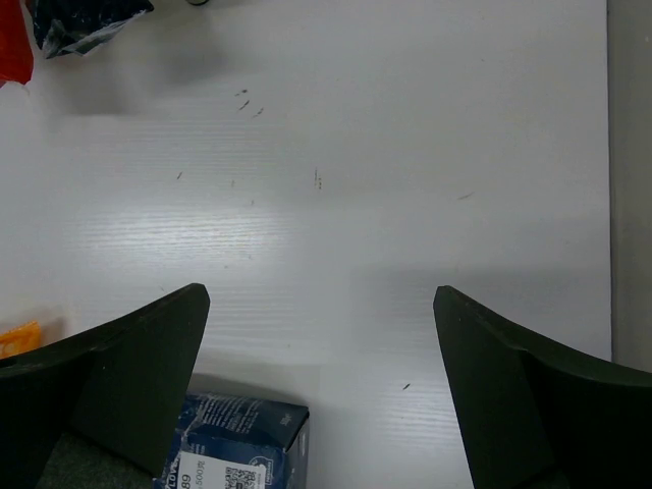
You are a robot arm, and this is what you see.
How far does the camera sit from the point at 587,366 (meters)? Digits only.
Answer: 0.074
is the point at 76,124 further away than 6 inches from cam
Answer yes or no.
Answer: yes
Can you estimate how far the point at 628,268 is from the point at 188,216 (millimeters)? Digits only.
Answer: 362
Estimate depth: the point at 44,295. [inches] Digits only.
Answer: 13.8
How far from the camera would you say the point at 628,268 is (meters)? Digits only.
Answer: 0.316
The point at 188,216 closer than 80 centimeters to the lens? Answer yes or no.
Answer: yes
